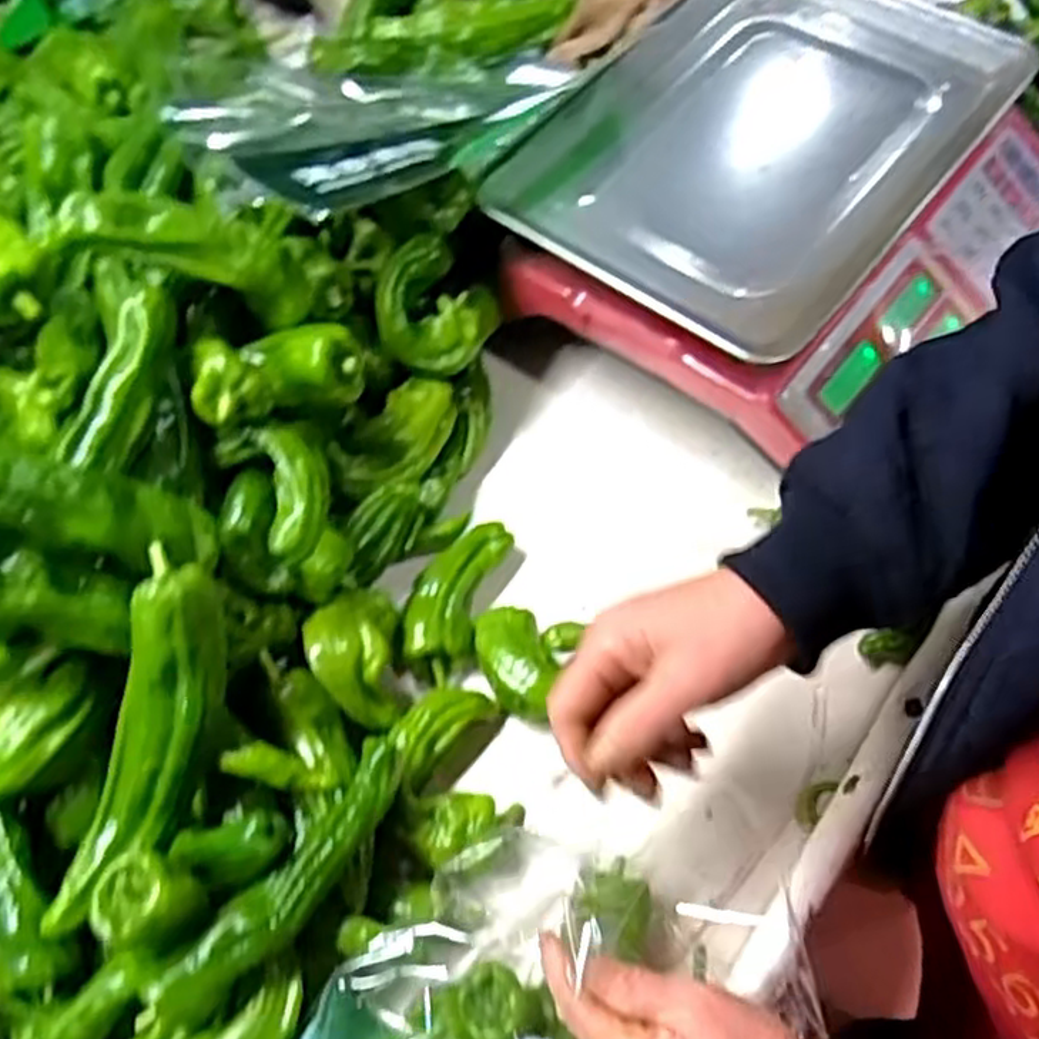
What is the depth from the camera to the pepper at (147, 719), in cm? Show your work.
Edges: (159, 553), (53, 938)
True size parallel to the image plane ≈ 19.2 cm
Apparent size = sqrt((159 - 53)^2 + (938 - 553)^2) = 399 px
Focal length ≈ 940 px
Distance from the camera = focal length * true size / apparent size = 940 * 19.2 / 399 = 45.2 cm
